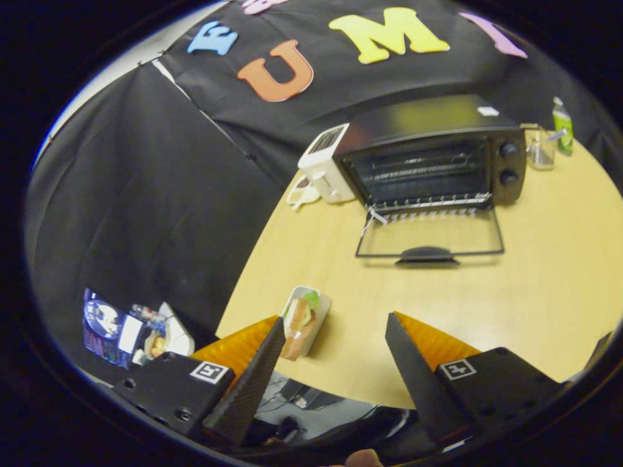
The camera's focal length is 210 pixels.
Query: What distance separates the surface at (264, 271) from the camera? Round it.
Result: 22 in
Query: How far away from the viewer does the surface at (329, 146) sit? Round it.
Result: 19 in
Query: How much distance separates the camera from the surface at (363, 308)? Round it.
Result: 13 in
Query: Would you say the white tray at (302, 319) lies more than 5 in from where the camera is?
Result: yes
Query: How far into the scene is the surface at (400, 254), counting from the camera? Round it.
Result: 13 in
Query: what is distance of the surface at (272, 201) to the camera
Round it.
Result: 44 in
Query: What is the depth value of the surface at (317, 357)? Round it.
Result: 12 in
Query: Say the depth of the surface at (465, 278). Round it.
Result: 10 in
